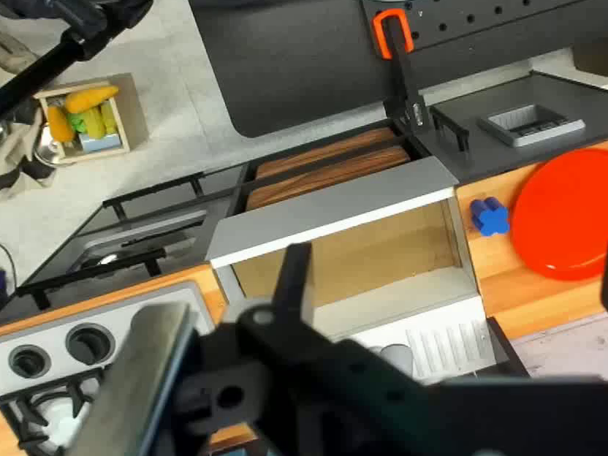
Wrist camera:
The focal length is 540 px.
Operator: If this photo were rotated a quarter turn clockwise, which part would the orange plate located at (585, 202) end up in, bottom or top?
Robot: bottom
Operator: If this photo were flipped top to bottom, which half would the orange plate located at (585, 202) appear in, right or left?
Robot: right
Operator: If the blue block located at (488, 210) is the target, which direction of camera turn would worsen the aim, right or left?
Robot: left
